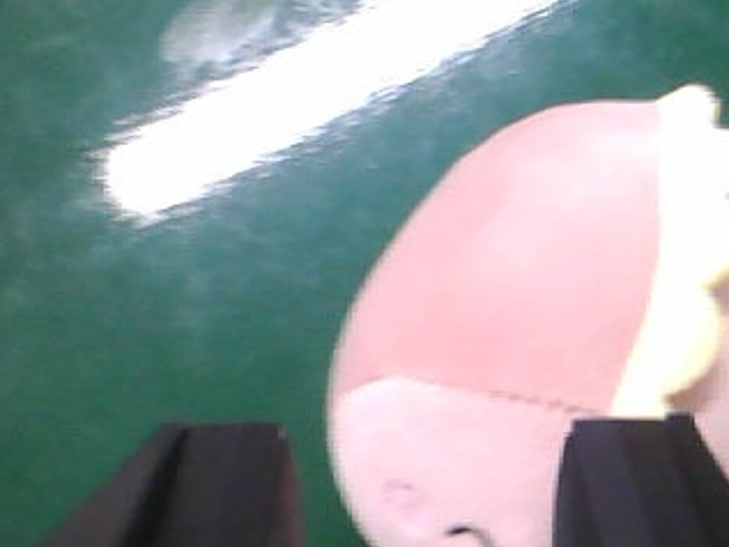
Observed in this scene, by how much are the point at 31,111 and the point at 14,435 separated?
0.074 metres

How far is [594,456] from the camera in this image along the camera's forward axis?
10.3cm

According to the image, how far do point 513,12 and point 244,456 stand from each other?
0.590ft

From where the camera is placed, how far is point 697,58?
254mm

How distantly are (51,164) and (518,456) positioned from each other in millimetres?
144

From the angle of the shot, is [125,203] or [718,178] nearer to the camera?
[718,178]

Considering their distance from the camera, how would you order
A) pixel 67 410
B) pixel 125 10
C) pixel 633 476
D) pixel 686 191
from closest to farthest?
pixel 633 476 < pixel 686 191 < pixel 67 410 < pixel 125 10

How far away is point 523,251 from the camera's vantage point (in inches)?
6.68

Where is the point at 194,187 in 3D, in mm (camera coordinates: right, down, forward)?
(-38, -19, 256)

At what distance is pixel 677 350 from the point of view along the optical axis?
0.158 metres

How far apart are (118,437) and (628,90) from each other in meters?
0.135

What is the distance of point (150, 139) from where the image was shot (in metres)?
0.260

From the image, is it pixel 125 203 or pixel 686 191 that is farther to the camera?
pixel 125 203

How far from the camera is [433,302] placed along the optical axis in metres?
0.173

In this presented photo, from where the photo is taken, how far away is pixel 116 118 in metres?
0.262

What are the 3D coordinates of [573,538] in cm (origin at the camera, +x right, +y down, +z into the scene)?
(1.9, 2.4, 10.3)

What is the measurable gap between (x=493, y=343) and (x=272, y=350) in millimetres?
88

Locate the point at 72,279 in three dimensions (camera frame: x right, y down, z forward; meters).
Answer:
(-0.064, 0.001, 0.252)

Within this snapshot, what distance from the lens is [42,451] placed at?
9.52 inches

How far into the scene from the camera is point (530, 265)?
0.552 ft

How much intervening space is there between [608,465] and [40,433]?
0.552ft

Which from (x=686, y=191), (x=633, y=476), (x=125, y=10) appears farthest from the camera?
(x=125, y=10)
